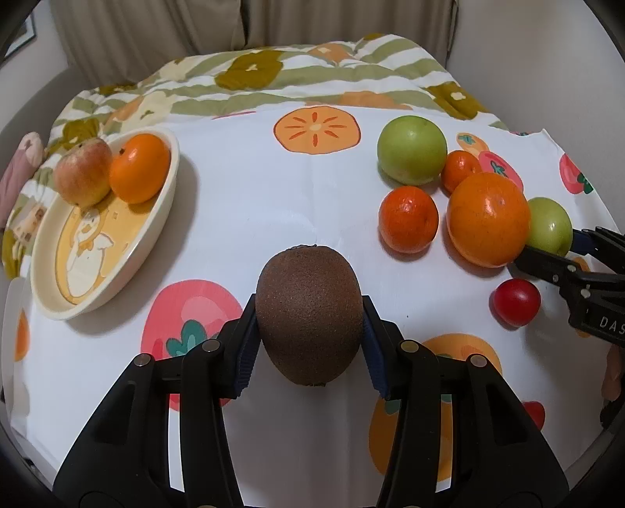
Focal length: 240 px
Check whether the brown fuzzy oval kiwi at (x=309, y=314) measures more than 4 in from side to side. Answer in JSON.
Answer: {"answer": false}
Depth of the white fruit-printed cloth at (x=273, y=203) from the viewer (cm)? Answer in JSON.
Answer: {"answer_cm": 16.8}
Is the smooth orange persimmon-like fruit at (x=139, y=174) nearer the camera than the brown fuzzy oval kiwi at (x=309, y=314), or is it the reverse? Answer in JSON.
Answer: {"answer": "brown fuzzy oval kiwi"}
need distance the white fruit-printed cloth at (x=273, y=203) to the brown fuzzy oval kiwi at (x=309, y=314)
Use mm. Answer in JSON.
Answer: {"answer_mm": 99}
